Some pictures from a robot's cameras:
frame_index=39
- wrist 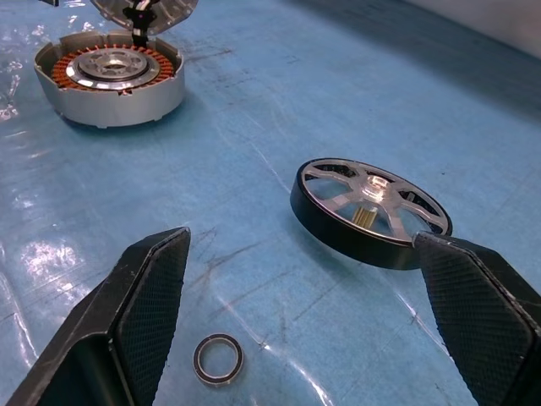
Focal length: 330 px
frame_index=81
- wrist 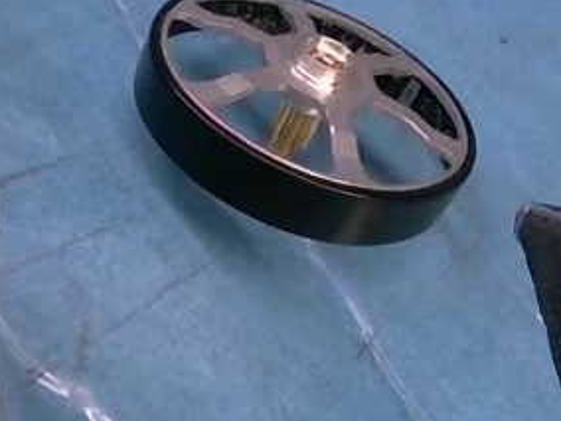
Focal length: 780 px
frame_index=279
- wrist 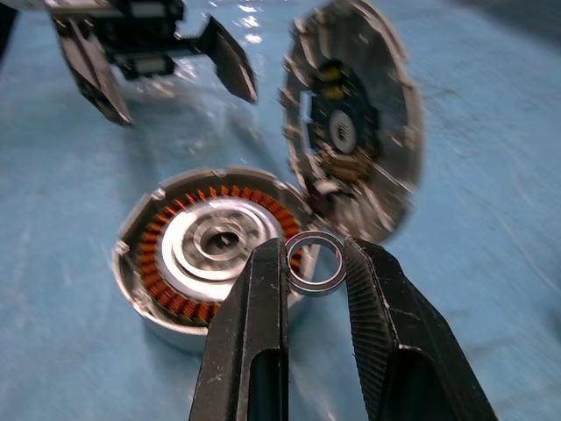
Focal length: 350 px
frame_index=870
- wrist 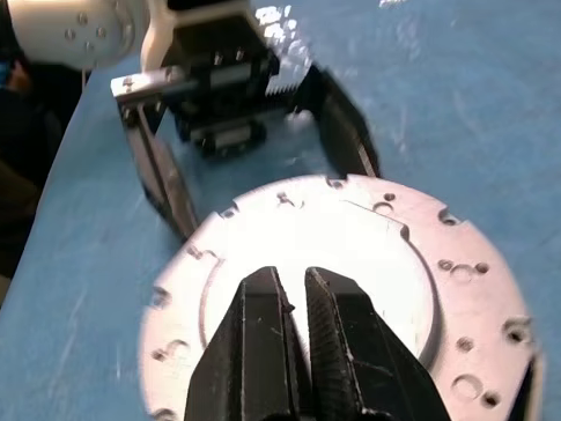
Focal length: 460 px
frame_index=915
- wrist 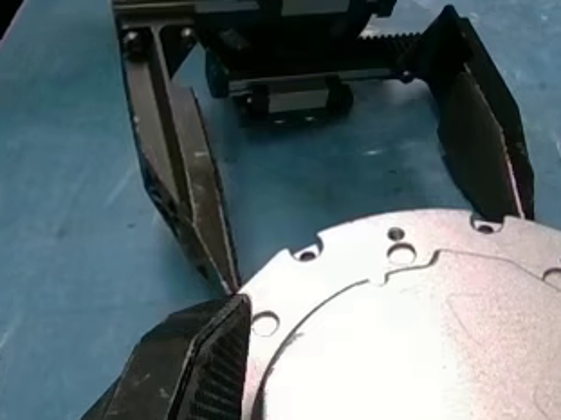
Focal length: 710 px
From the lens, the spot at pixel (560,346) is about 10.2 cm away.
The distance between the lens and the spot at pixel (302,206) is 20.9 cm.
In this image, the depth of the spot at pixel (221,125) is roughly 24.4 cm.
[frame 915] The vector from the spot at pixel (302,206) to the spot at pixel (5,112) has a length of 13.1 cm.
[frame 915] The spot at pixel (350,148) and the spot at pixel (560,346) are 13.0 cm apart.
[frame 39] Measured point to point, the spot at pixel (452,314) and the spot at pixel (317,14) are 45.2 cm apart.
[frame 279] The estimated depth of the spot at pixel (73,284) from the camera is 18.5 cm.
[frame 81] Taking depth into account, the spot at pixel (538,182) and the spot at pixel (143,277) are 12.3 cm apart.
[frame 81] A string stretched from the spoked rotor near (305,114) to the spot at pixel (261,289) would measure 4.3 cm.
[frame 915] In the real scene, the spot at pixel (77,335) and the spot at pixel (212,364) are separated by 11.1 cm, point to point.
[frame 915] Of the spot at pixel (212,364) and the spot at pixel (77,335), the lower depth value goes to the spot at pixel (212,364).
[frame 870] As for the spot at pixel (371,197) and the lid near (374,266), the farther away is the spot at pixel (371,197).
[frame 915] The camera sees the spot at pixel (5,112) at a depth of 27.6 cm.
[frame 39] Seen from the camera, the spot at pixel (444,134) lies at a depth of 28.5 cm.
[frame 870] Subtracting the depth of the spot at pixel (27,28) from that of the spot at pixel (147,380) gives -13.7 cm.
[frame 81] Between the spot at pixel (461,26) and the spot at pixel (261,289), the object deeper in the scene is the spot at pixel (461,26).
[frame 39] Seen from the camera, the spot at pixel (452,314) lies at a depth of 8.2 cm.
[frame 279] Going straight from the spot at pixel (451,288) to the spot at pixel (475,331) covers 2.4 cm.
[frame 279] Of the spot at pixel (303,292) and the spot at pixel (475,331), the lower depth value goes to the spot at pixel (303,292).
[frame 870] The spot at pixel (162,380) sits 9.6 cm from the camera.
